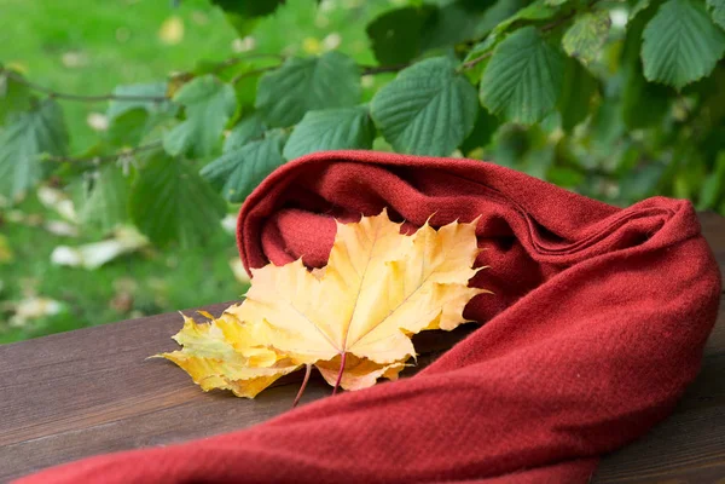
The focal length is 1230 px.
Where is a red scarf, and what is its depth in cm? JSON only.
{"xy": [510, 374], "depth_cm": 72.0}
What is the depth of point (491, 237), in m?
0.848
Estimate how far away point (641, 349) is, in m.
0.743
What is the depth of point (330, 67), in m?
1.049
